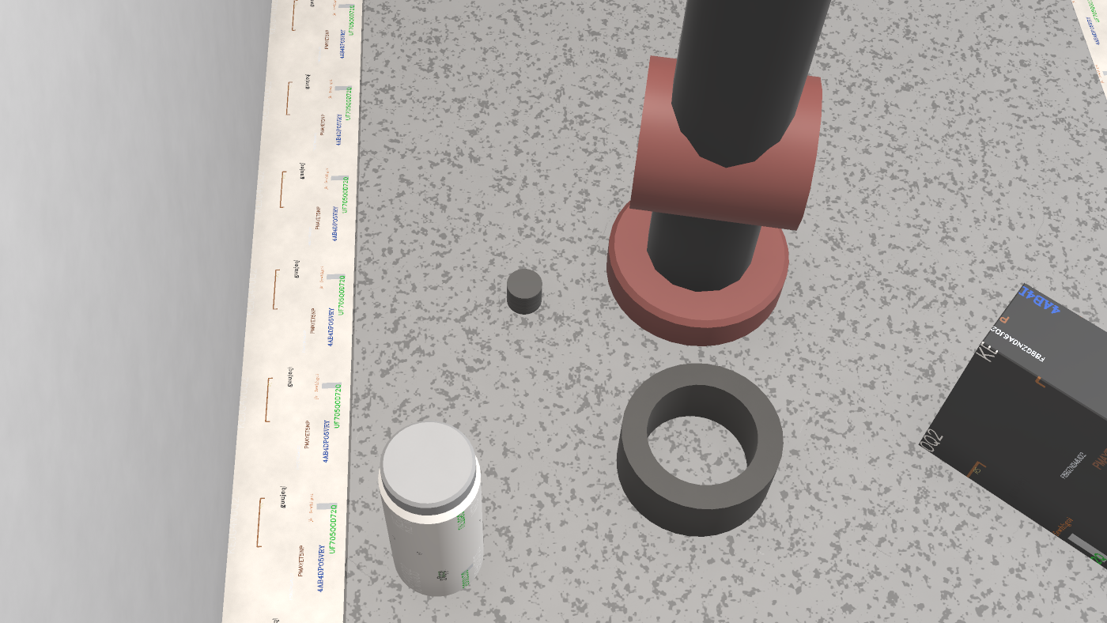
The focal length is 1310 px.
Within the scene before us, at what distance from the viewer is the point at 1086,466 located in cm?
83.7

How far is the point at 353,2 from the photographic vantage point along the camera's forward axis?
2440 mm

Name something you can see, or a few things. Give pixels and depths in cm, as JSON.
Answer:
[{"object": "jar", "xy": [432, 507], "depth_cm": 75.0}]

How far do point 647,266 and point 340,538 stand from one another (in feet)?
3.437

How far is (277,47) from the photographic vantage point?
2376 millimetres

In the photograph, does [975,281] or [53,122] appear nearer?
[975,281]

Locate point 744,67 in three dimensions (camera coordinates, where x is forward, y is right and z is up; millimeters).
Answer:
(746, 109, 139)

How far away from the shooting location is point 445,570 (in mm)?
831

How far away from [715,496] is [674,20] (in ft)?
1.566

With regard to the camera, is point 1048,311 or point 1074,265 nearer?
point 1048,311

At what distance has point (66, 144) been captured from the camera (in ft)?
3.900

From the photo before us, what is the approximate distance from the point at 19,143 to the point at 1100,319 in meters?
0.870

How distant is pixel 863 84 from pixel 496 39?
318mm

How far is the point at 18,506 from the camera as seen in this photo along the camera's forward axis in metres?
1.042

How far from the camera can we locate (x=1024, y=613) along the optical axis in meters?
0.883

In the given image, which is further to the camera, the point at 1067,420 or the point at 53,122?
the point at 53,122

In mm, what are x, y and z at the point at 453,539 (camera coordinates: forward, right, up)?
(794, -61, -138)

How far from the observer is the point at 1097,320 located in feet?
3.307
